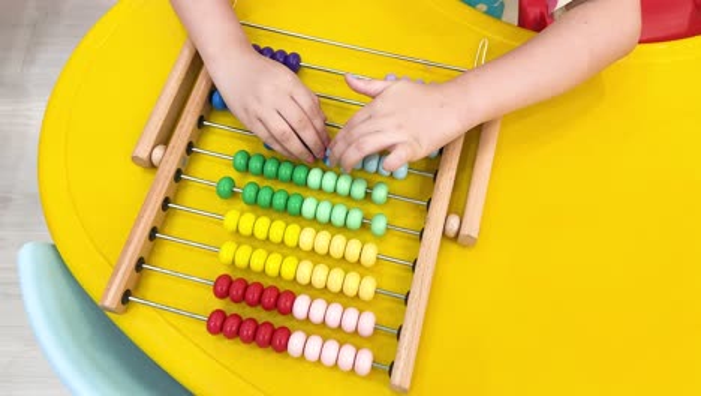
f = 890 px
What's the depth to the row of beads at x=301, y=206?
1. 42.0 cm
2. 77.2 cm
2
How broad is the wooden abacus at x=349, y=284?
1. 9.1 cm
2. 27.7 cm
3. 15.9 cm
2
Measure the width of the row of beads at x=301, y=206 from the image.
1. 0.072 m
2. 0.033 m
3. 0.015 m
3
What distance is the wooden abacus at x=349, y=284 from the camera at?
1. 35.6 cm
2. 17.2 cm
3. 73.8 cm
3
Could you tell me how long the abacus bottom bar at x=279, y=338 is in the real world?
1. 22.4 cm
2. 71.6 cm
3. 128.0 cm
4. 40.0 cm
1
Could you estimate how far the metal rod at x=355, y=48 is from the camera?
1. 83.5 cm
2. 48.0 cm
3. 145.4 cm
1
